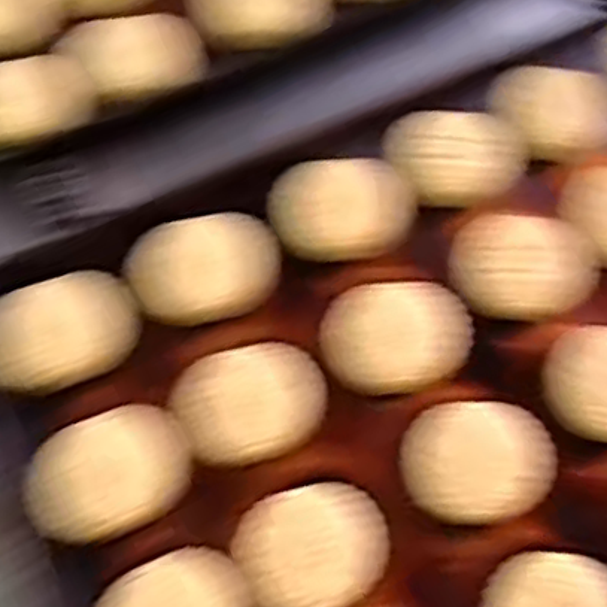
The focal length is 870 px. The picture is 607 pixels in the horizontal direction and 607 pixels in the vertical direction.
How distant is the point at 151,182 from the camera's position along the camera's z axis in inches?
25.84

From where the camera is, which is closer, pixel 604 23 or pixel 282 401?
pixel 282 401

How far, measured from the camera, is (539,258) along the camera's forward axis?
551 millimetres

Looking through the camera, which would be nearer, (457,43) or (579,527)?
(579,527)

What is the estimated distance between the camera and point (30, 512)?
0.527 metres

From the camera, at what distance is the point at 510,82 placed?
0.612 meters

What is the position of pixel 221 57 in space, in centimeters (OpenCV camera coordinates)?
(-6.3, -18.9, 65.5)

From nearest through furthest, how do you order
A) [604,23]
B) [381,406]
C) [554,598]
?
[554,598] → [381,406] → [604,23]

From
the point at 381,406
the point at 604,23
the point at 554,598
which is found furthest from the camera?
the point at 604,23

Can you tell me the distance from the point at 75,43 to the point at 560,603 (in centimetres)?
49.4

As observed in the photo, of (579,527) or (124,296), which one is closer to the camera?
(579,527)

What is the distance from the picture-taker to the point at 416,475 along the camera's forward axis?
525 millimetres

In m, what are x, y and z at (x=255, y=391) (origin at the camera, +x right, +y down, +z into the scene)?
(-0.028, 0.052, 0.541)

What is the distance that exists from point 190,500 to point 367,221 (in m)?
0.205

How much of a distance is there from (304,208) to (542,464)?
0.220 metres

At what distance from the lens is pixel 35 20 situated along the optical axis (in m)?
0.669

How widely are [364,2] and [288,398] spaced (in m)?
0.320

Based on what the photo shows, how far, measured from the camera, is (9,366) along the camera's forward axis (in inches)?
22.10

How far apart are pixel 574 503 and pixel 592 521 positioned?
14 millimetres

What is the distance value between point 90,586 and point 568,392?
0.986 ft

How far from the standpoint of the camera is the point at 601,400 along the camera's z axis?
533 mm

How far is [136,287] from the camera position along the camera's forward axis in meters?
0.585

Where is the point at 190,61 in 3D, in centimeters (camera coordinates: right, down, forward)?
(-8.6, -18.4, 65.1)
